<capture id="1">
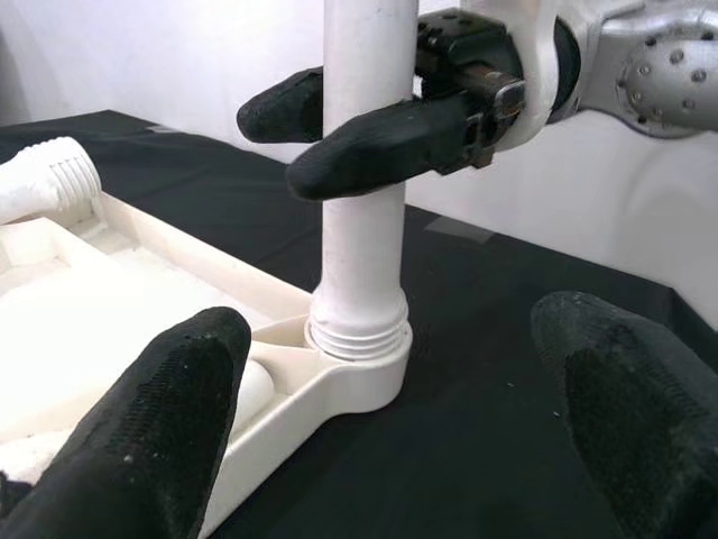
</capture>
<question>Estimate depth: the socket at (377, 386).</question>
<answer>About 9.7 inches</answer>
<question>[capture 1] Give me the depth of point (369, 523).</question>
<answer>About 8.1 inches</answer>
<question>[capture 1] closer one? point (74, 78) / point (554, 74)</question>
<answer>Point (554, 74)</answer>
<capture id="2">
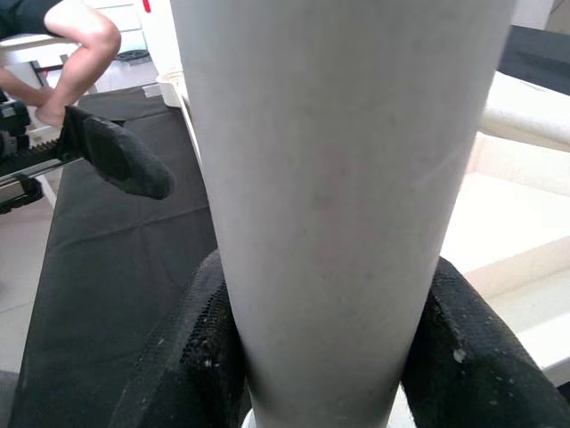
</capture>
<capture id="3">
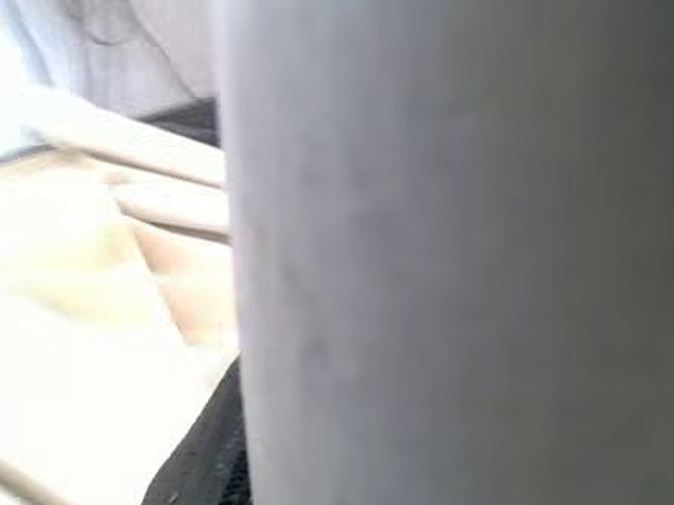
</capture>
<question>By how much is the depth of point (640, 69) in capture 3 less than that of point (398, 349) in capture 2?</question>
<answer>0.9 inches</answer>
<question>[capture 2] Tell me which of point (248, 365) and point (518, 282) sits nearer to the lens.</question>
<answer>Point (248, 365)</answer>
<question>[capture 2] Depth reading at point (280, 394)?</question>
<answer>About 2.6 inches</answer>
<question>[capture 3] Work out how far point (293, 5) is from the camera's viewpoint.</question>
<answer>About 1.7 inches</answer>
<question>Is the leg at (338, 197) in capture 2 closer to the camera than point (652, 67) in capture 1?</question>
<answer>Yes</answer>
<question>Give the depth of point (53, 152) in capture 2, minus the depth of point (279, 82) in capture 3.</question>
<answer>5.5 inches</answer>
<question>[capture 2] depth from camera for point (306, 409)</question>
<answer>About 2.6 inches</answer>
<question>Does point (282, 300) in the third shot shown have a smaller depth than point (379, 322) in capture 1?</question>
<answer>Yes</answer>
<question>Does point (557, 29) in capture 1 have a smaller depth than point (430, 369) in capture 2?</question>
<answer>No</answer>
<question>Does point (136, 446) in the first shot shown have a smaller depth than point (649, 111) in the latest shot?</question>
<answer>No</answer>
